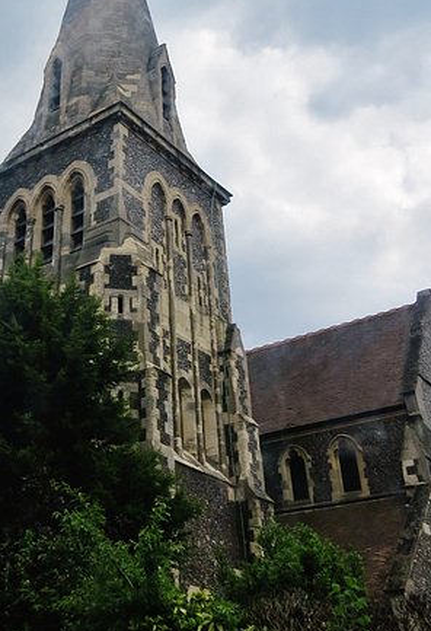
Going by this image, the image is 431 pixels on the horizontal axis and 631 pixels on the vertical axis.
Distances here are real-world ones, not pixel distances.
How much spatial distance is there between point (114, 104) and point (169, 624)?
14952 mm

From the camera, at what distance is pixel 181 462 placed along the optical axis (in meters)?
16.6

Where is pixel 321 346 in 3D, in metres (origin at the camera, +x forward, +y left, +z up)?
(25.17, -3.30, -0.95)

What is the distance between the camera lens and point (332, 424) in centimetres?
2159

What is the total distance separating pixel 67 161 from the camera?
20883 mm

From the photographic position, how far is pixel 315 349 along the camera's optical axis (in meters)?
25.2

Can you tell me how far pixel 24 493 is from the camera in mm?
11563

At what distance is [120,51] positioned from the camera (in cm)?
2376

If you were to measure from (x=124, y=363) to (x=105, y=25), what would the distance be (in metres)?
14.6

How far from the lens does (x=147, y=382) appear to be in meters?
16.1

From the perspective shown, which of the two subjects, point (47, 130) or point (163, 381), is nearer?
point (163, 381)

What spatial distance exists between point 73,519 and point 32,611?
1.15 m

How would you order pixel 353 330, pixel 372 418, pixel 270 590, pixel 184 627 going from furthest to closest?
pixel 353 330
pixel 372 418
pixel 270 590
pixel 184 627

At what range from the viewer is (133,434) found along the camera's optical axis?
12916mm

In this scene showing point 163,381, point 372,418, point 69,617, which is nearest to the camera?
point 69,617

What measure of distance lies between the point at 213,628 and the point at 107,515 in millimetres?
4630

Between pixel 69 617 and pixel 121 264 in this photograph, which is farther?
pixel 121 264

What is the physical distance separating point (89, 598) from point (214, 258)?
14802 millimetres

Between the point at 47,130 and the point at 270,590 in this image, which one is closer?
the point at 270,590

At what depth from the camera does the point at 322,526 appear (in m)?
19.6

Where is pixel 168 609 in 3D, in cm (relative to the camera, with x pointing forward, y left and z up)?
(807, 48, -295)

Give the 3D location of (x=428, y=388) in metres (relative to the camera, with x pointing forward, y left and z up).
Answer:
(21.78, -5.73, -1.95)

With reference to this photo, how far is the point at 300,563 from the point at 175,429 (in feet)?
16.7
